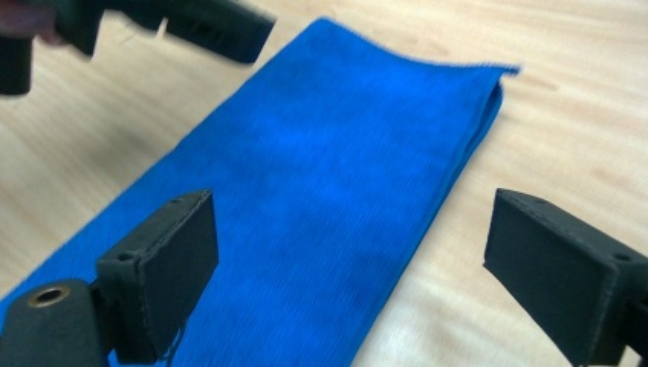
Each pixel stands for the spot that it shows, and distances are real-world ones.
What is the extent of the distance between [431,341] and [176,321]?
0.10m

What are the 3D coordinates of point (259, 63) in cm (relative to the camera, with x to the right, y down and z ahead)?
(-4.8, -9.2, 25.2)

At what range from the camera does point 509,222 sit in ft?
0.28

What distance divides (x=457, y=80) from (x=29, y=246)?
0.26 metres

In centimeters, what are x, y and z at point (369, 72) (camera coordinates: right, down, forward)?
(3.1, -7.4, 22.1)

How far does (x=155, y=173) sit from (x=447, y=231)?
0.547ft

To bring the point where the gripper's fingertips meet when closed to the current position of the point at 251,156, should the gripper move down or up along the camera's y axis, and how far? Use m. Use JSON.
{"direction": "up", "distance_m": 0.025}

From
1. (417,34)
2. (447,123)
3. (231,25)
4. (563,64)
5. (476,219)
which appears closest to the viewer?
(231,25)

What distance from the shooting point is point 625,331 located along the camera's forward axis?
0.197 ft

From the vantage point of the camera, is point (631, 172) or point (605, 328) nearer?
point (605, 328)

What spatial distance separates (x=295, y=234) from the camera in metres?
0.17

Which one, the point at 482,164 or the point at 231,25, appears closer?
the point at 231,25

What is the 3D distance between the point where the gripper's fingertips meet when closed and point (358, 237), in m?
0.05

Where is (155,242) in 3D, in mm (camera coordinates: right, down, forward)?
(-34, 12, 67)

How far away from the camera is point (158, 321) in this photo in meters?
0.07

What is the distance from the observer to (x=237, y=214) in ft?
0.58

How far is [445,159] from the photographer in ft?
0.57

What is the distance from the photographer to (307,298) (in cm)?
14.7

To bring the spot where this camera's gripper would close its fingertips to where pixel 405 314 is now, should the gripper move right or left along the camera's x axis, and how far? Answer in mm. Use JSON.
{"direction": "right", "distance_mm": 27}

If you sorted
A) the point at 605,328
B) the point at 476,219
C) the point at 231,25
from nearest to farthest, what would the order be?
the point at 605,328 < the point at 231,25 < the point at 476,219

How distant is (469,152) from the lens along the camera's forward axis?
0.18 m

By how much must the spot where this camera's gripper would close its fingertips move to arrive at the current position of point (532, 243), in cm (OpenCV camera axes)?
(4.0, 0.6, -3.6)

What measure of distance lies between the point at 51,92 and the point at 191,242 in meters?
0.27

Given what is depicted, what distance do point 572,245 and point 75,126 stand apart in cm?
28.9

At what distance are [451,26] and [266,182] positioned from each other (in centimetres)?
18.8

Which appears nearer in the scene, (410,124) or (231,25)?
(231,25)

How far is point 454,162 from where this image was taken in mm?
172
